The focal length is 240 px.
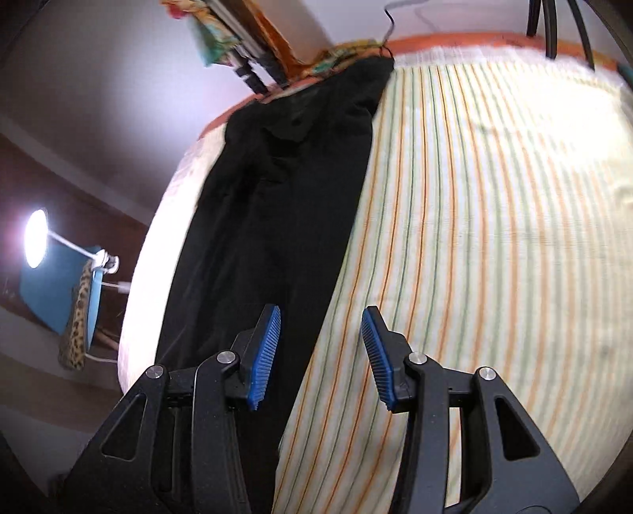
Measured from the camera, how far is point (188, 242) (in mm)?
267

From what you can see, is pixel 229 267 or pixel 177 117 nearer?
pixel 229 267

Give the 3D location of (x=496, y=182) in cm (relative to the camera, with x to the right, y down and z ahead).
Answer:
(11.6, -4.5, 12.3)

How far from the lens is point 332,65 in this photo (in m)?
0.277

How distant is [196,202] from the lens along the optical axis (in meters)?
0.303

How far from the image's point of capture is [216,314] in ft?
0.639

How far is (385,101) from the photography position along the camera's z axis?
19.9cm

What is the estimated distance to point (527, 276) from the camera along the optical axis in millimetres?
97

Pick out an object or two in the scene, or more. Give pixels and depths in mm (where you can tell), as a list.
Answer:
- garment (273, 206): 203 mm
- sheet (494, 221): 118 mm
- blue stool (59, 292)
- stand (253, 45): 262 mm

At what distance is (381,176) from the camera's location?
17.1 cm

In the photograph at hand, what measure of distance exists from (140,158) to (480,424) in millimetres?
1128

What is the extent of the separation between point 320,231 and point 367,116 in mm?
113

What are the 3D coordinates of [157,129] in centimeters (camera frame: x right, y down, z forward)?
(-49.0, -37.3, 56.1)

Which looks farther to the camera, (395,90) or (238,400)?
(395,90)

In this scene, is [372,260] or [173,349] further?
[173,349]

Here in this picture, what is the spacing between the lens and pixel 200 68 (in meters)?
0.355

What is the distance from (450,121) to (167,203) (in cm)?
48.9

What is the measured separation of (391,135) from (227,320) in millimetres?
202
